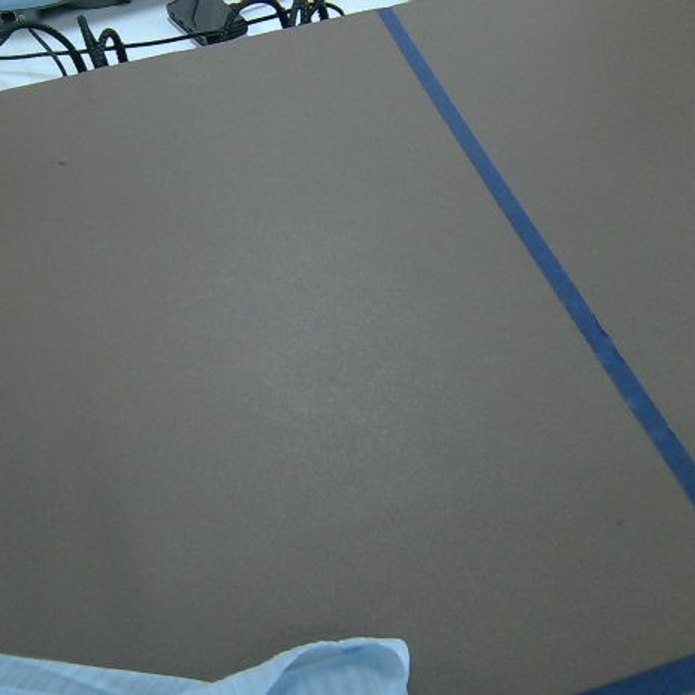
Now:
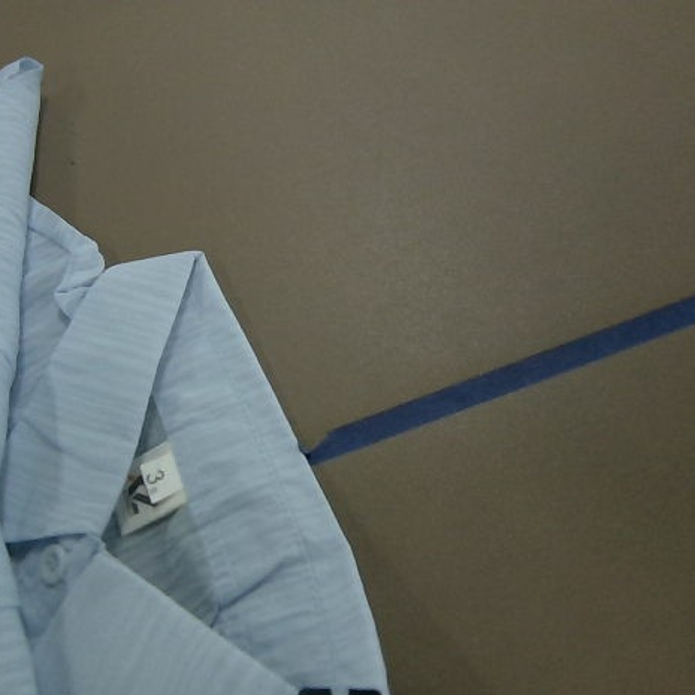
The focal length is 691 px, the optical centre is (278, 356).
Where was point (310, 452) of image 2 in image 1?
out of view
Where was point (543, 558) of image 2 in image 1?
out of view
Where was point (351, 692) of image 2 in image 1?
out of view
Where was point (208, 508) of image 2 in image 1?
out of view
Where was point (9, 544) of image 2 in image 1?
out of view
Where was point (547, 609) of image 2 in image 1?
out of view
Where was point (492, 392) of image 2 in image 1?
out of view
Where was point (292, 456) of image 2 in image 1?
out of view
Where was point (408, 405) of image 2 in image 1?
out of view
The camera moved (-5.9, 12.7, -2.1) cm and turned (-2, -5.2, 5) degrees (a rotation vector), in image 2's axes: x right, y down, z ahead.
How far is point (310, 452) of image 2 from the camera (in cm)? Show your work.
Match in image 1: out of view, so can't triangulate
Estimated depth ≈ 23.3 cm
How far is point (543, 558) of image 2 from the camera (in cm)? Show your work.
Match in image 1: out of view, so can't triangulate
Estimated depth ≈ 20.3 cm
